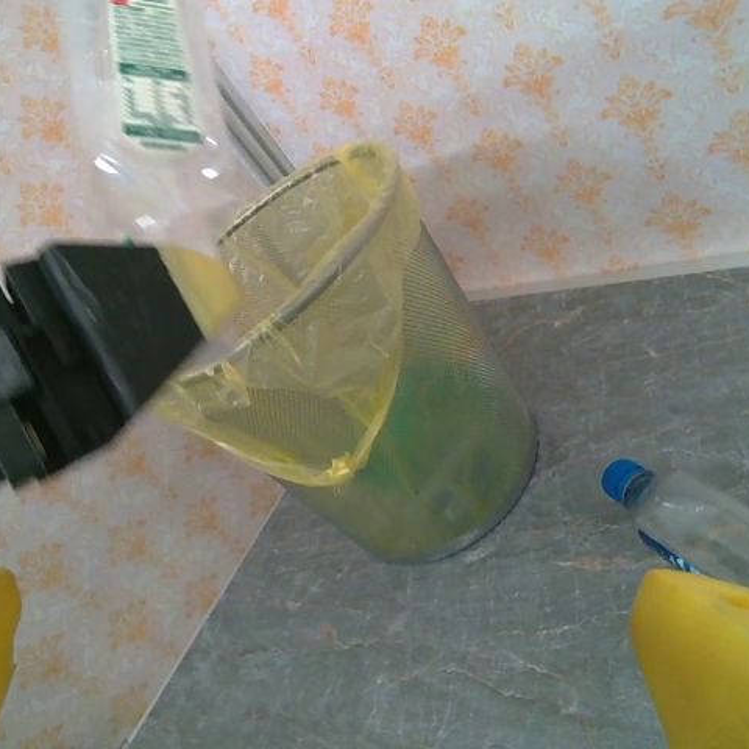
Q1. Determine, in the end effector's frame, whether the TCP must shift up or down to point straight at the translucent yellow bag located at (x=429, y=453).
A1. down

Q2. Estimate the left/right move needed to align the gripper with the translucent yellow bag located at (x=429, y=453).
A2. 7.6 cm to the right

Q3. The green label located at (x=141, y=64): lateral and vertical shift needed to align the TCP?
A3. 7.2 cm to the left, 7.6 cm up

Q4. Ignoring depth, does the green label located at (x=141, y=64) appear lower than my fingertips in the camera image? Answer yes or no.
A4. no

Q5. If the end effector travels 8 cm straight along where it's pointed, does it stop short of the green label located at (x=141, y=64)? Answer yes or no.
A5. yes

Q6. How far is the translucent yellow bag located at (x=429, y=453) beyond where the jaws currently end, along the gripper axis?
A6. 31.1 cm

